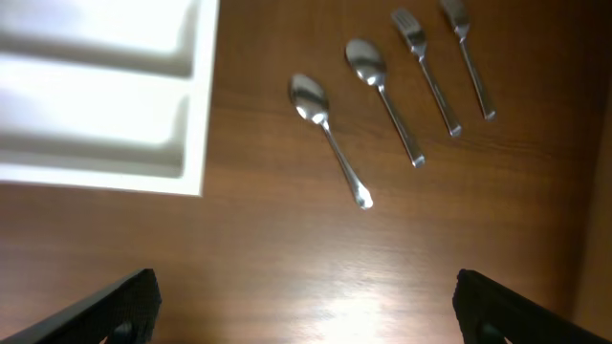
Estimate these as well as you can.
Query: Measuring in pixels up from the bottom edge of the photo, is the shiny metal spoon at pixel (307, 94) at a lesser height than the fork at pixel (408, 27)? Format: JSON
Result: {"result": "yes"}
Query: Is the shiny metal spoon at pixel (307, 94)'s center x pixel coordinate greater than the fork at pixel (408, 27)'s? Format: JSON
Result: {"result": "no"}
Query: In this photo, which edge of the fork at pixel (408, 27) faces toward the shiny metal spoon at pixel (307, 94): right or left? Format: JSON
Result: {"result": "left"}
